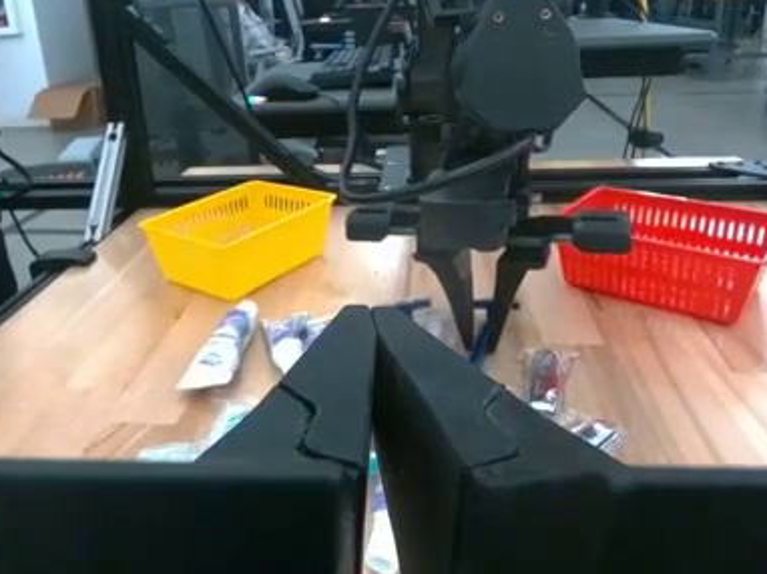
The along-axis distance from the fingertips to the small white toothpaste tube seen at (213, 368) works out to 10.5 in.
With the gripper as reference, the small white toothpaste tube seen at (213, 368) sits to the left.
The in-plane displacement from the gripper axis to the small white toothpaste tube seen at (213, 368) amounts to 3.2 in to the left and 7.2 in down.
